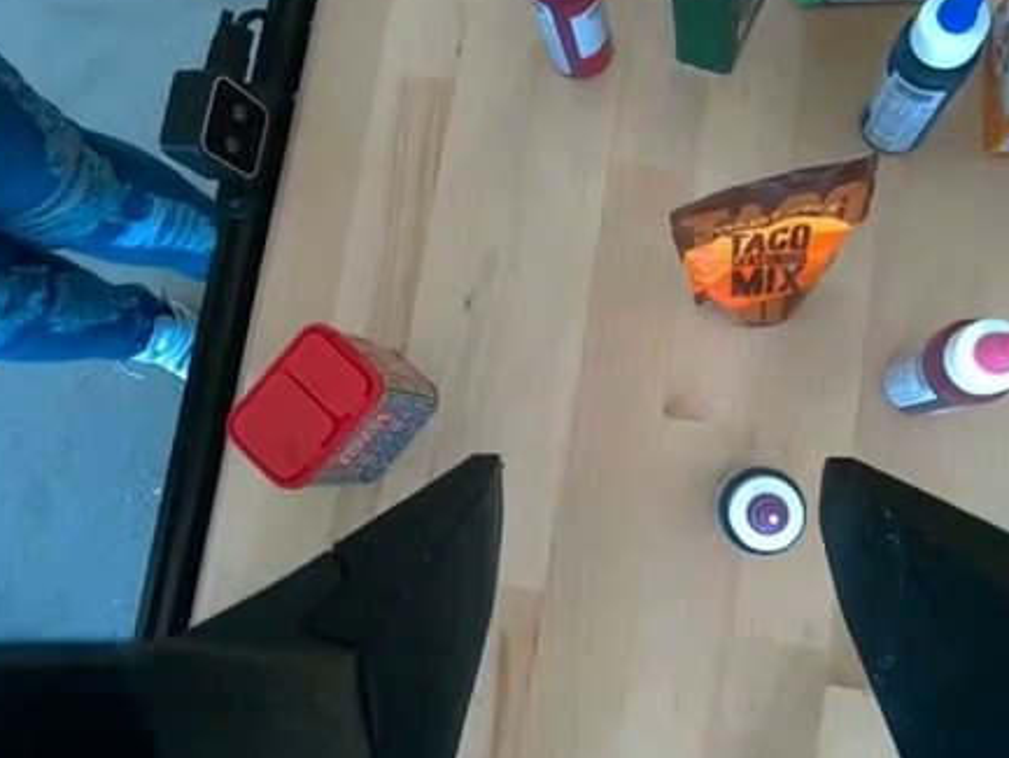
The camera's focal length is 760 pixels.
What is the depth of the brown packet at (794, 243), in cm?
31.6
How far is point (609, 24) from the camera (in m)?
0.419
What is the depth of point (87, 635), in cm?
131.4
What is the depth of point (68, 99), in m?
1.449
